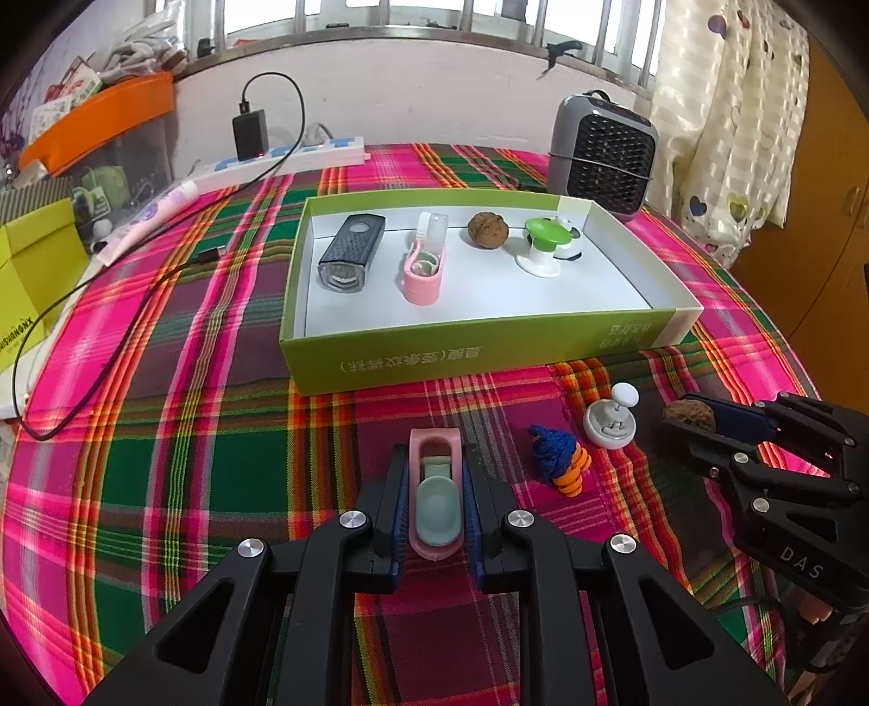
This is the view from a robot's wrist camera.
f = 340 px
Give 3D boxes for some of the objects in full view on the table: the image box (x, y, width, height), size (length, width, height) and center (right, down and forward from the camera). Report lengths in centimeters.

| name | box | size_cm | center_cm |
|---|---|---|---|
| blue and orange rope | [528, 425, 63, 72] | [3.0, 1.8, 1.7] | [4.9, 4.3, 12.2] |

